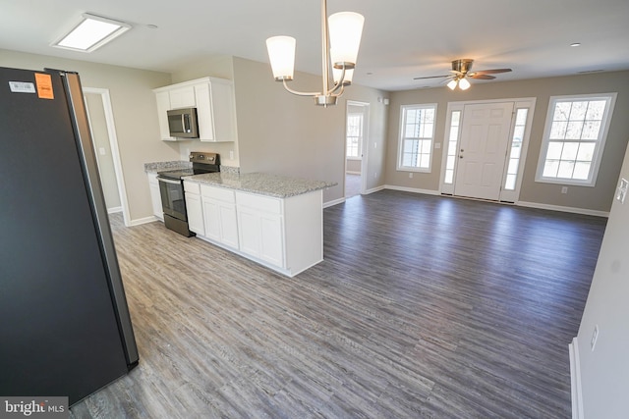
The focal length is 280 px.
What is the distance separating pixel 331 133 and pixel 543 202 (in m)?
4.60

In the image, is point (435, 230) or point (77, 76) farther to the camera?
point (435, 230)

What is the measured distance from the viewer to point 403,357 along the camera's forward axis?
2020 millimetres

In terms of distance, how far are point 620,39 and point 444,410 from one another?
4.30 metres

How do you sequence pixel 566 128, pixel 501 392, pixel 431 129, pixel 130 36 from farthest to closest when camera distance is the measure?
pixel 431 129 → pixel 566 128 → pixel 130 36 → pixel 501 392

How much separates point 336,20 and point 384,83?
5.29 metres

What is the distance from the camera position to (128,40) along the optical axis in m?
3.14

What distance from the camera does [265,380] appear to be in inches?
72.5

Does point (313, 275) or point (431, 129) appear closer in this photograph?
point (313, 275)

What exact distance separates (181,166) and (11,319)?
13.6 ft

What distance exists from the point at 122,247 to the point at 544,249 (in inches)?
228

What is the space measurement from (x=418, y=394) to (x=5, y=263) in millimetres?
2315

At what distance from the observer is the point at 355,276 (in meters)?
3.17

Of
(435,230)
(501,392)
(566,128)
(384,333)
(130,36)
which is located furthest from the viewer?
(566,128)

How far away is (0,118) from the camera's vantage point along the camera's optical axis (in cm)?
127

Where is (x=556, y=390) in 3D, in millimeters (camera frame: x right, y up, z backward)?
(1509, -1126, -1761)

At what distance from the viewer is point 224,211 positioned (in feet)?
11.8

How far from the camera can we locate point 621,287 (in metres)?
1.38

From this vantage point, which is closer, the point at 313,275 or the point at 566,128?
the point at 313,275

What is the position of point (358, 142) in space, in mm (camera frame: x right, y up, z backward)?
(1540, 2353, -9953)

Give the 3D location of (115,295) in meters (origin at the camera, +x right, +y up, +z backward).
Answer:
(-1.22, -0.53, -1.73)

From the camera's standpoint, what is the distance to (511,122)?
5.91 m

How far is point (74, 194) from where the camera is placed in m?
1.50
